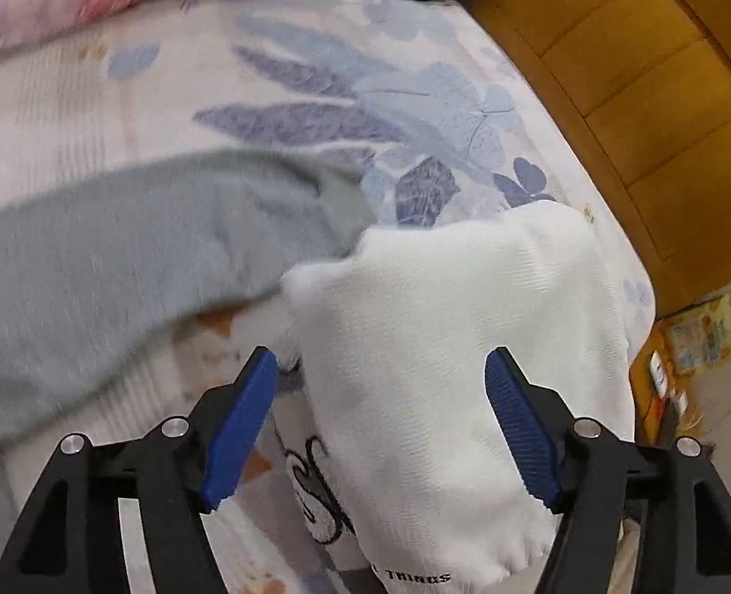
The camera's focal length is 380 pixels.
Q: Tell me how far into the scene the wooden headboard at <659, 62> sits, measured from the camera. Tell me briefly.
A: Maybe 489 millimeters.
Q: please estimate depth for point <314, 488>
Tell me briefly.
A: Close to 239 millimeters.
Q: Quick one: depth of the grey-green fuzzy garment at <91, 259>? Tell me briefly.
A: Around 251 millimeters.
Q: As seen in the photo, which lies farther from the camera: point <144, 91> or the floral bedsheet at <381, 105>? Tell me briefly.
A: Farther: the floral bedsheet at <381, 105>
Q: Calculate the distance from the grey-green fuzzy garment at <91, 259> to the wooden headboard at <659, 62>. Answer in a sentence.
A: It's about 964 millimeters.
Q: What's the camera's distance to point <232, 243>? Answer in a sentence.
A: That's 312 millimeters.
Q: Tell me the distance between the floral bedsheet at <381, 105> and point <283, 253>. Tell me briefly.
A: Around 285 millimeters, point to point.
